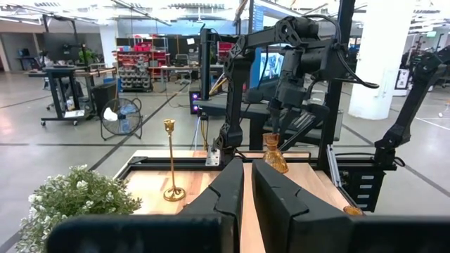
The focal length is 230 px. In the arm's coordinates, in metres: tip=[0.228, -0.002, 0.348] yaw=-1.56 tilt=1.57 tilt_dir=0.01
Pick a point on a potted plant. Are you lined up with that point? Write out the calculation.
Potted plant: pixel (69, 192)
Where the gripper would land if lowered straight down: below the image
Offset right in the image ≈ -0.225 m
Offset up in the image ≈ 0.161 m
Image right, in the arm's axes = (cos(yaw), sin(yaw)) = (cos(-1.56), sin(-1.56)) = (0.011, -1.000)
Image up, in the arm's axes = (-sin(yaw), cos(yaw)) = (1.000, 0.011)
Move = offset right × image right + offset up × image up = -0.225 × (0.011, -1.000) + 0.161 × (1.000, 0.011) = (0.159, 0.227) m
Goal = tip + move = (0.228, -0.002) + (0.159, 0.227) = (0.387, 0.225) m
Distance to move = √(0.159² + 0.227²) = 0.277 m
Lined up (within 0.02 m)? 0.277 ≥ 0.02, so no
